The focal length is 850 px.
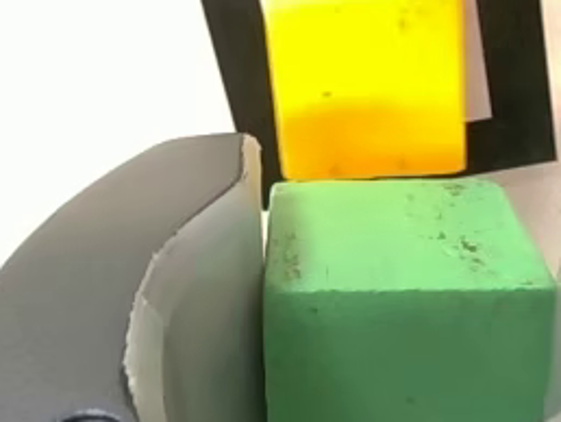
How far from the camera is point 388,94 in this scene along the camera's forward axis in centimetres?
18.0

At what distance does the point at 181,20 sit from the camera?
0.260 metres

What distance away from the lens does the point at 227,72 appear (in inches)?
10.48

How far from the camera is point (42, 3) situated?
262mm

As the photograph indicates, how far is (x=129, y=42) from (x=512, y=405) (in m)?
0.187

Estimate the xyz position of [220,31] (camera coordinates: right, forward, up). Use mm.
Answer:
(-18, 261, 55)

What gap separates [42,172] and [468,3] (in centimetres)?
14.9

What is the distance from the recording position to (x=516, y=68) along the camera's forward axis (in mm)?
257

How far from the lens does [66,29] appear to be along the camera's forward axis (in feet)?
0.868

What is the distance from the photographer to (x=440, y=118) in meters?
0.180

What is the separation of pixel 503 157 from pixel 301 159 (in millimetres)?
105

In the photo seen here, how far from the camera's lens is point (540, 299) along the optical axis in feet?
0.360

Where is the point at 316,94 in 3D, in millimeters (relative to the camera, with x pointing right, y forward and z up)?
(8, 181, 25)

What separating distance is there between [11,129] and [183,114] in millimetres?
59

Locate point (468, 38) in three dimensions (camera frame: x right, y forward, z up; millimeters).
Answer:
(56, 255, 51)

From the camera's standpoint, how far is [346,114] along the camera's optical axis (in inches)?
7.19
